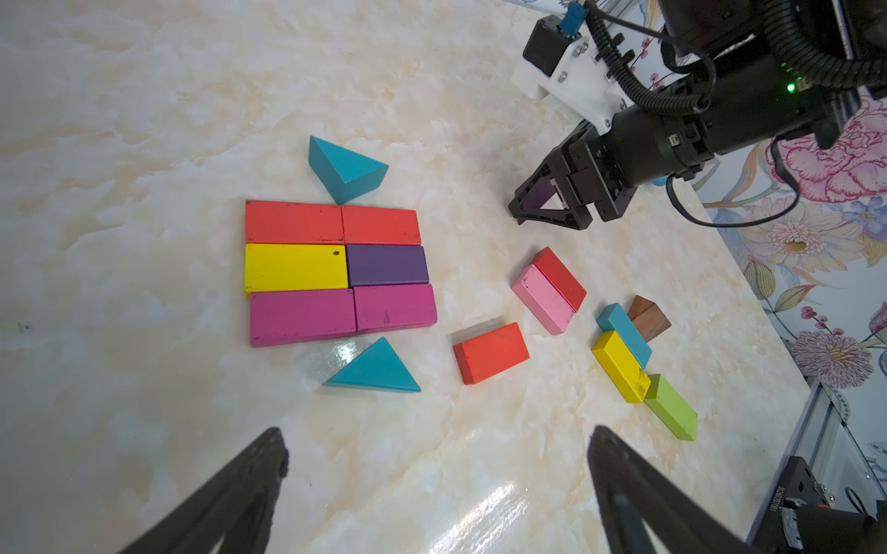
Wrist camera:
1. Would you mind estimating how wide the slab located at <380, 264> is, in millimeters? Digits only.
28
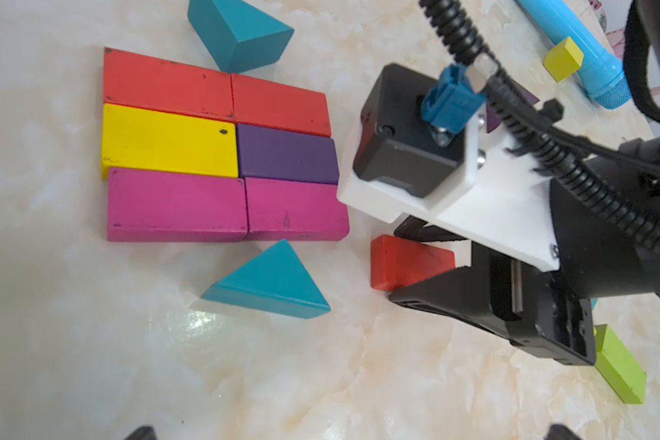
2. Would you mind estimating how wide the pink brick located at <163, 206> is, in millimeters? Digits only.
30
